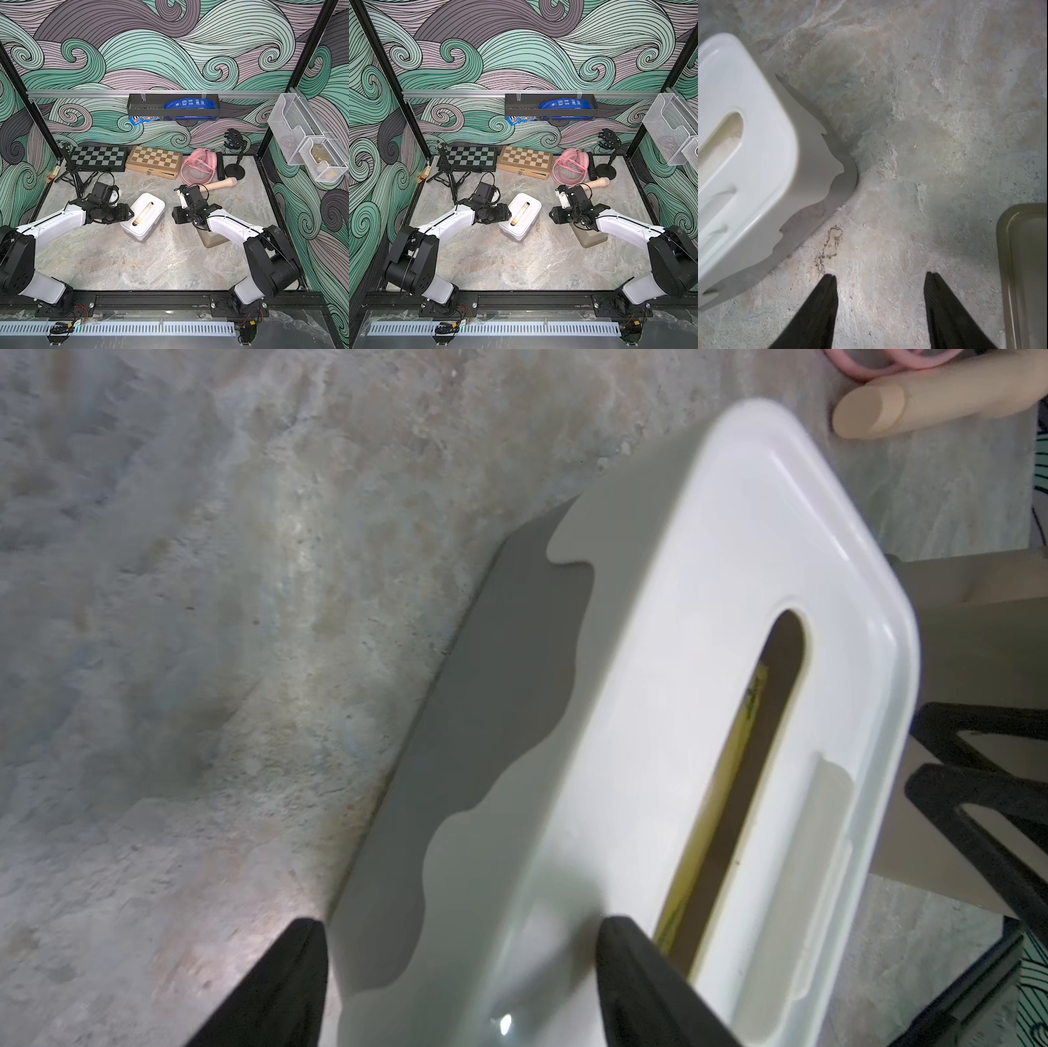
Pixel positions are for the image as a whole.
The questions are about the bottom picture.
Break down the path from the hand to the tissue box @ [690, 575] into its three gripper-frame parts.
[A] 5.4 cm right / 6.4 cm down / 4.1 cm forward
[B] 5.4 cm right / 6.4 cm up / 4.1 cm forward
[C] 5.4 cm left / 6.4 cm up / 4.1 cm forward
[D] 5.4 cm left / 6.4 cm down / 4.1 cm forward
B
